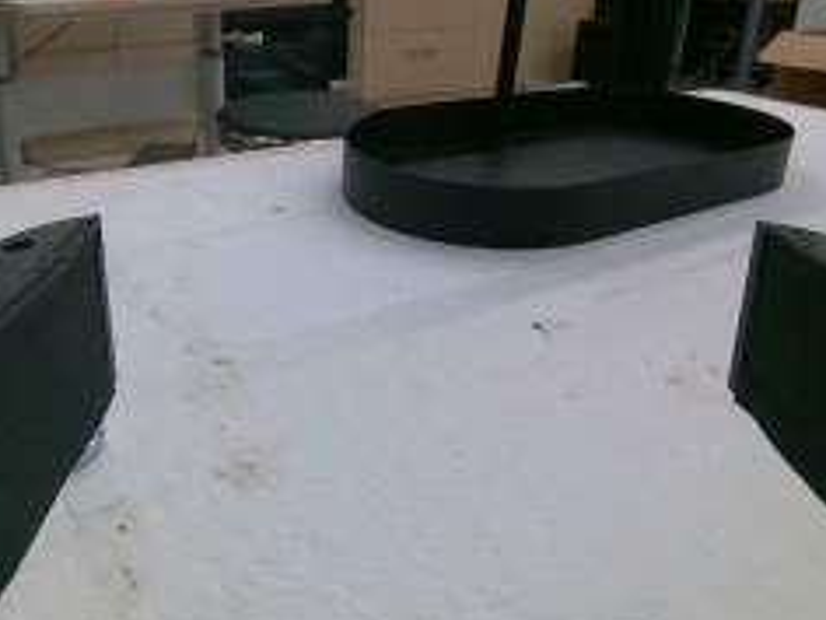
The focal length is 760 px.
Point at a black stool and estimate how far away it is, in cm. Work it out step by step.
Pixel: (271, 120)
Endpoints: (218, 126), (367, 105)
Size in pixels = √((367 − 218)² + (126 − 105)²) = 150 px
True size ≈ 28.5 cm
Depth = focal length × true size / size in pixels = 760 × 28.5 / 150 = 144.4 cm
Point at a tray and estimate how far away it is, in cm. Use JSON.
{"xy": [523, 166], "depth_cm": 46.3}
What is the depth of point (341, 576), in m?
0.167
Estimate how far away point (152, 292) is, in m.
0.293
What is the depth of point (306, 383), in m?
0.238
